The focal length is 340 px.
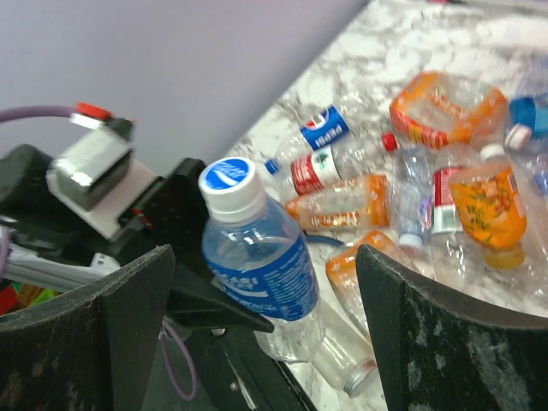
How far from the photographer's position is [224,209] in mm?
171

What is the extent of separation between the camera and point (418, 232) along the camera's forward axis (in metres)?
0.470

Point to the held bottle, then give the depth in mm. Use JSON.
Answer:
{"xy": [256, 257], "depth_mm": 185}

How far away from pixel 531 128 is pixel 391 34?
38.2 cm

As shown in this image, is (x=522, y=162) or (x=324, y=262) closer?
(x=522, y=162)

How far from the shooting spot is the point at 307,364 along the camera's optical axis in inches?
19.59

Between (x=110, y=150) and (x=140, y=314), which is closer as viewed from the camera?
(x=140, y=314)

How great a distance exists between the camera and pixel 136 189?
0.243 m

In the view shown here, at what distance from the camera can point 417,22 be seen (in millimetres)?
692

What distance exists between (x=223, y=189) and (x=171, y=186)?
10.2cm

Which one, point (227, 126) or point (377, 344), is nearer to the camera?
point (377, 344)

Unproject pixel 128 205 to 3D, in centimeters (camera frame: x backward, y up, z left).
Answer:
(-23.7, 0.2, 10.5)

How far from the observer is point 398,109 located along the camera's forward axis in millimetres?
539

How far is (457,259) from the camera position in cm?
46.2

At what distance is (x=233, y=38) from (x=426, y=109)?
431mm

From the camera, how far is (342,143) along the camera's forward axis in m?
0.585

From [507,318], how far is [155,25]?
714 mm

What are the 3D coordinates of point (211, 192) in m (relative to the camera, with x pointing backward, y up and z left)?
(-0.166, 0.008, 0.032)
